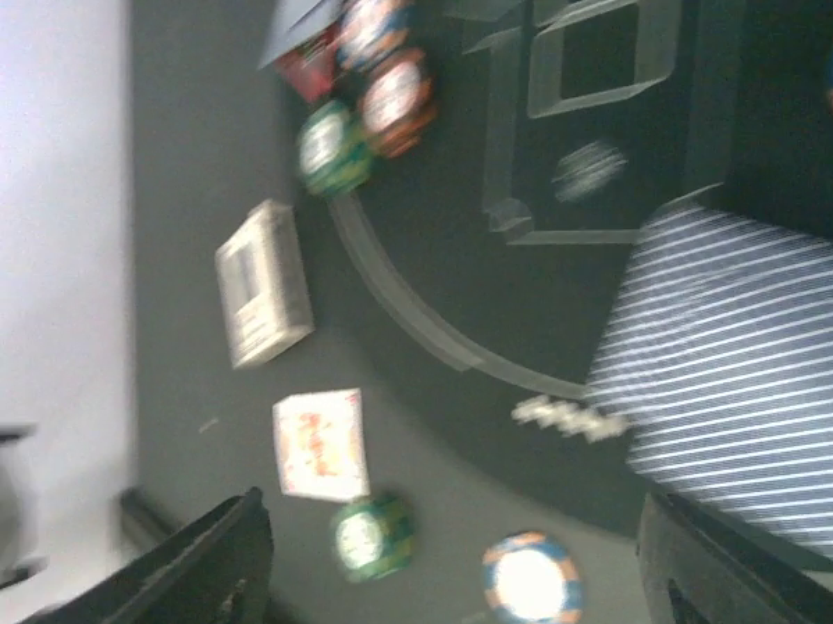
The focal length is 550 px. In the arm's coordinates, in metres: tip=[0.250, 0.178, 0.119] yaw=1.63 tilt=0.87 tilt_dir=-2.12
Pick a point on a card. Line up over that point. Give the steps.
Card: pixel (320, 445)
Spot straight below the gripper: (691, 436)
Error right in the image ~ -0.231 m
Error up in the image ~ -0.037 m
Image right, in the arm's axes = (cos(yaw), sin(yaw)) = (cos(1.63), sin(1.63)) = (-0.059, 0.998)
Image up, in the arm's axes = (-sin(yaw), cos(yaw)) = (-0.998, -0.059)
Move = error right * image right + error up * image up = -0.231 * (-0.059, 0.998) + (-0.037) * (-0.998, -0.059) = (0.051, -0.228) m
New position = tip + move = (0.250, 0.178) + (0.051, -0.228) = (0.301, -0.050) m
Distance to move = sqrt(0.051**2 + (-0.228)**2) = 0.234 m
Lined up before the move (within 0.02 m)? 0.234 >= 0.02, so no
